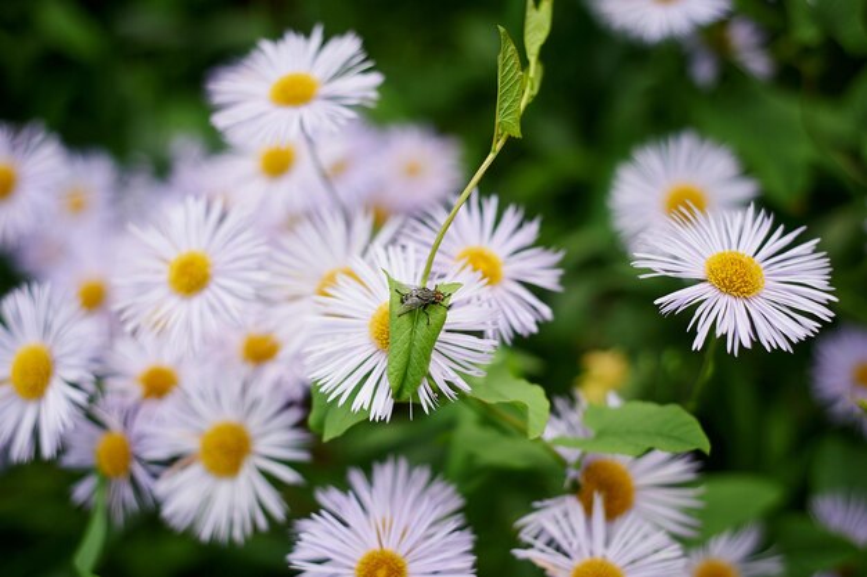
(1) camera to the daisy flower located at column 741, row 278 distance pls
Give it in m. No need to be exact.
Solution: 0.26
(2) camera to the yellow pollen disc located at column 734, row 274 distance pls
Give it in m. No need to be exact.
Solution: 0.26
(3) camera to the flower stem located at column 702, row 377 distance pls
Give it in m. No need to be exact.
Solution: 0.28
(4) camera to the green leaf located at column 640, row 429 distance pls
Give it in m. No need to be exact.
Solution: 0.28
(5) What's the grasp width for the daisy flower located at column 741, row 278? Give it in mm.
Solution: 41
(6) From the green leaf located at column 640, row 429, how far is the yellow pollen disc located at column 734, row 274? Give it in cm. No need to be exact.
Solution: 4
